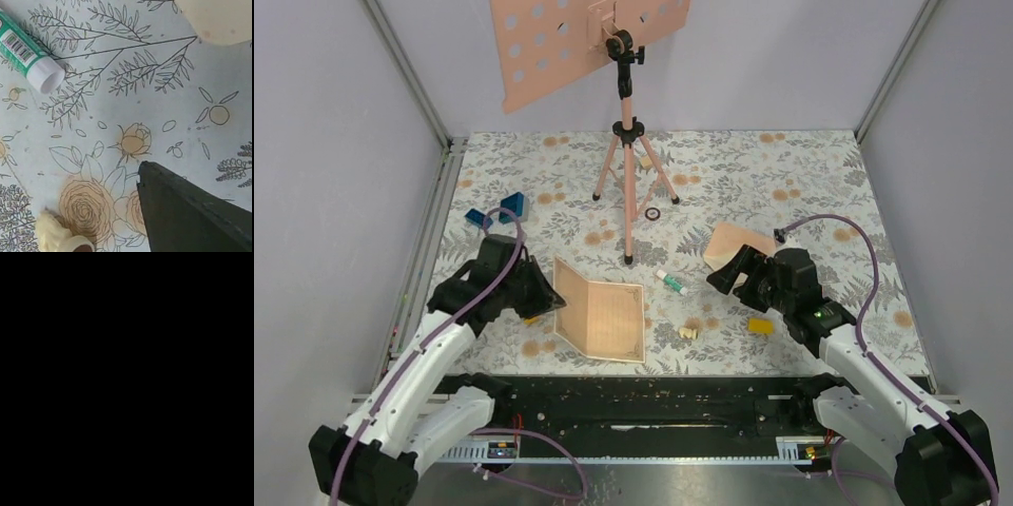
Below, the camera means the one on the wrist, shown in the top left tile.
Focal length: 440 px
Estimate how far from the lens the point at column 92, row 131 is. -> 256 mm
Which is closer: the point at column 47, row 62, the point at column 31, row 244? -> the point at column 47, row 62
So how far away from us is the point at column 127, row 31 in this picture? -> 239 mm
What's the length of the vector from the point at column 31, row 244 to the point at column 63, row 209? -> 41 mm
